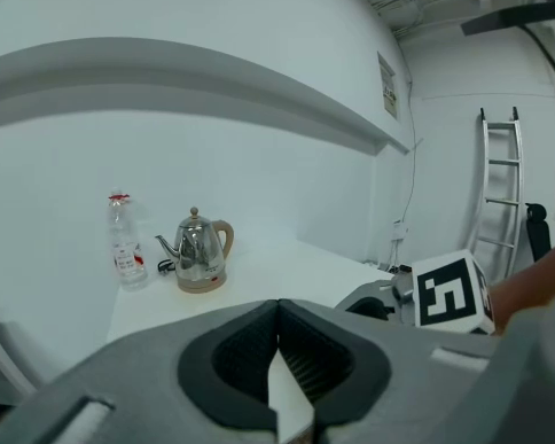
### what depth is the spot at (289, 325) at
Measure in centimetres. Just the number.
9.2

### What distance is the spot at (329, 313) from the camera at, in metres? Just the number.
0.088

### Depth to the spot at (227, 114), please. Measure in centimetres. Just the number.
56.2

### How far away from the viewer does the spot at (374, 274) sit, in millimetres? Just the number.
541

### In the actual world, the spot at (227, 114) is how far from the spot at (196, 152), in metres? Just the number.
0.183

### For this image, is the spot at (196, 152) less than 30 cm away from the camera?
no

